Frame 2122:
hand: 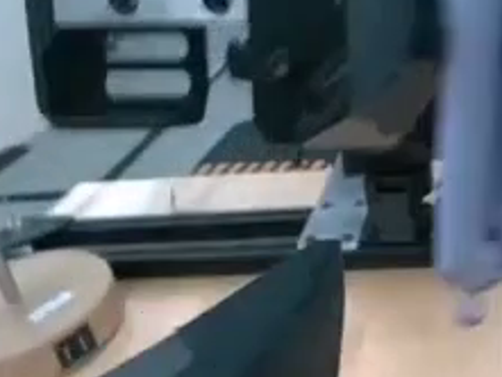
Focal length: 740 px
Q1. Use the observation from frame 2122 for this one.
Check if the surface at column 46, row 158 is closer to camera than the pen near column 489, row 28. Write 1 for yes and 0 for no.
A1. 0

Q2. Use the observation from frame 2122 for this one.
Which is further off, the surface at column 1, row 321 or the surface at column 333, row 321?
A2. the surface at column 1, row 321

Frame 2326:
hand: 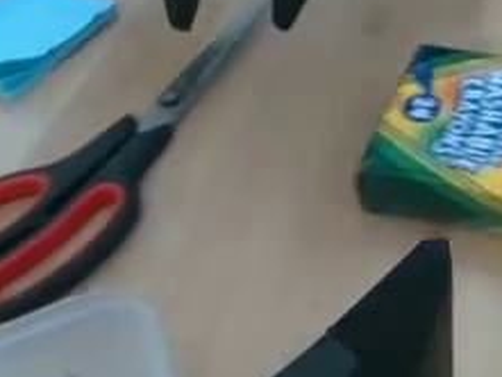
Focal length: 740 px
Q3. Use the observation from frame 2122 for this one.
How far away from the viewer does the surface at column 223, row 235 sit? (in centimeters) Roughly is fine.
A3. around 67 cm

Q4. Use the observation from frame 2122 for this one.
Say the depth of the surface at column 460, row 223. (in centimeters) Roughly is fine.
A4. around 9 cm

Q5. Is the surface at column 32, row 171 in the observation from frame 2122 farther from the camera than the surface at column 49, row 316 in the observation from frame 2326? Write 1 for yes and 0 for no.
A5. 1

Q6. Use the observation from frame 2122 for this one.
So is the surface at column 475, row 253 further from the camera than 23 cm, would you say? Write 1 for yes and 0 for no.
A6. 0

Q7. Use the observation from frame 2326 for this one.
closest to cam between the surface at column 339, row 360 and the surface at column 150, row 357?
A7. the surface at column 339, row 360

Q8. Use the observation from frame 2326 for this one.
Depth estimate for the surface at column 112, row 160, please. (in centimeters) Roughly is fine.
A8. around 33 cm

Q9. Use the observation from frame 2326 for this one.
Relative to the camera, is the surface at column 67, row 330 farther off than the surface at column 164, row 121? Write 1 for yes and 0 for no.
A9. 0

